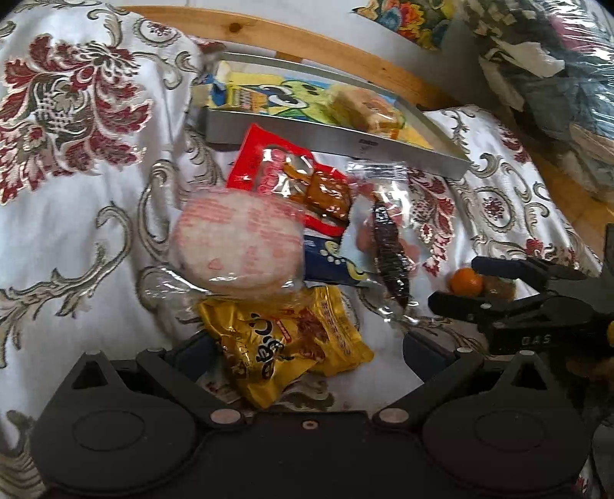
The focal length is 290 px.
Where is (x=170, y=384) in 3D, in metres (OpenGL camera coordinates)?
(-0.040, -0.034, -0.071)

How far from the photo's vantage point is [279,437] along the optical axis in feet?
0.175

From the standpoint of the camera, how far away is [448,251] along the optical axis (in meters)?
0.292

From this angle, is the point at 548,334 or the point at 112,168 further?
the point at 112,168

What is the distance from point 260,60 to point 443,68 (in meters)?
0.453

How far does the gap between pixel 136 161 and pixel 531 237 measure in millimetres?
455

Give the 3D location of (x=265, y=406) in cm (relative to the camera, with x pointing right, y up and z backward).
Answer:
(-2.2, -7.1, -13.1)

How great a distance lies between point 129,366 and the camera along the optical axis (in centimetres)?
8.0

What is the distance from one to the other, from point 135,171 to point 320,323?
167 mm

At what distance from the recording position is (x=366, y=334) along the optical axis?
0.647ft

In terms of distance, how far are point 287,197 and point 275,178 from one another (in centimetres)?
1.8

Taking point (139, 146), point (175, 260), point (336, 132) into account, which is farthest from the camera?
point (336, 132)

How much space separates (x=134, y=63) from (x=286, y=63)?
0.292 meters

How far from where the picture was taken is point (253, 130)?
8.45 inches

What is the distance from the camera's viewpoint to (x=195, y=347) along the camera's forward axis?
0.376 feet

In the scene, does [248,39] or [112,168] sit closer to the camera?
[112,168]

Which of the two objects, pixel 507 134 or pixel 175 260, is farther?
pixel 507 134

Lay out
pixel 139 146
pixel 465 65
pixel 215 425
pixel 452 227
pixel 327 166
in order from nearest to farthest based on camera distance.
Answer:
pixel 215 425 < pixel 139 146 < pixel 327 166 < pixel 452 227 < pixel 465 65

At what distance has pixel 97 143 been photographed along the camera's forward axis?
0.498 feet

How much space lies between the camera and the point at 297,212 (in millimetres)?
185

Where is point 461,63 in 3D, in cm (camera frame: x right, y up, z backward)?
(38.1, 50.8, -51.7)

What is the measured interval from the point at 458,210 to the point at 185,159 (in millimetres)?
321

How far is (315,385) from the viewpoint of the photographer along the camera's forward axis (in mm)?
152
